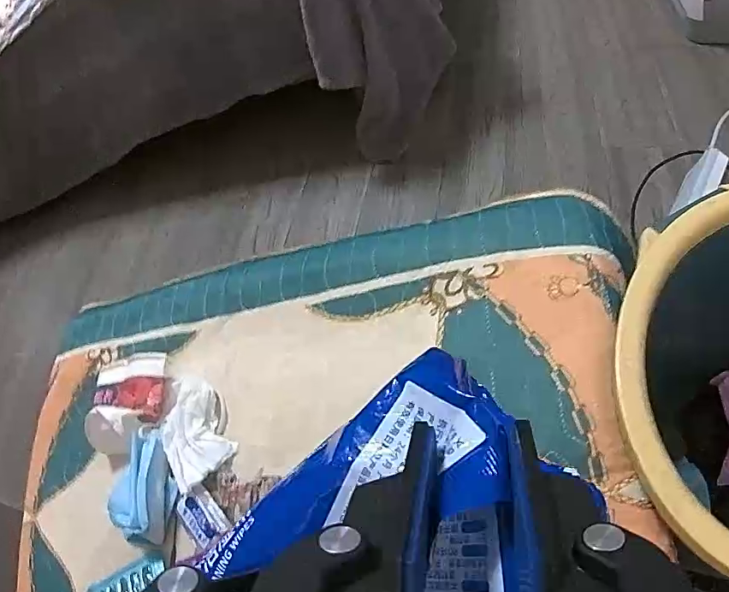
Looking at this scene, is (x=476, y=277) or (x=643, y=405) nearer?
(x=643, y=405)

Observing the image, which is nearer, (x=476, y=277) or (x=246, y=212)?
(x=476, y=277)

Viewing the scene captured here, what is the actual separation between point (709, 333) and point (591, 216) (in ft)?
0.46

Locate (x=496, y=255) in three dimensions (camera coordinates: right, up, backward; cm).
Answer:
(8.6, 2.7, -33.6)

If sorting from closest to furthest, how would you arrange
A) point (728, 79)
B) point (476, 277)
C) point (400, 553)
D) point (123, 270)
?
point (400, 553) → point (476, 277) → point (728, 79) → point (123, 270)

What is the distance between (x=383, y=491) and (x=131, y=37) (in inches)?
36.93

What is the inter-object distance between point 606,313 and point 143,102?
90.2 centimetres

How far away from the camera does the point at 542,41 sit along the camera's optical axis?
89.6 cm

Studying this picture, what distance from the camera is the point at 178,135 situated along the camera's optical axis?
1.17 m

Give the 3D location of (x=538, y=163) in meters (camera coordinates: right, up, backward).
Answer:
(0.243, 0.192, -0.707)

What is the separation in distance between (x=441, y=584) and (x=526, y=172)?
68.7cm

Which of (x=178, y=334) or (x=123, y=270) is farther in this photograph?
(x=123, y=270)

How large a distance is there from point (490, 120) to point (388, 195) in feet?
0.69

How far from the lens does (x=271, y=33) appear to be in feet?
2.35

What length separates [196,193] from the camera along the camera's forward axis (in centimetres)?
98.2

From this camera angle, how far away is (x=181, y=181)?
103.6 centimetres

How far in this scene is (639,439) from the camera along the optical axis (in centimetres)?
21.5

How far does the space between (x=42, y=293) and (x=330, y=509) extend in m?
1.18

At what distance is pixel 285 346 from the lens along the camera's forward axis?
0.37 m

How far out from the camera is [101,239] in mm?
1043

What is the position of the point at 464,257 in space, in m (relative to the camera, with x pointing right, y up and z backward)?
(0.065, 0.026, -0.343)

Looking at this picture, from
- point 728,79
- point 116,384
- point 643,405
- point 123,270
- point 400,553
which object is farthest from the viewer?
point 123,270

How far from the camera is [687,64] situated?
731 mm
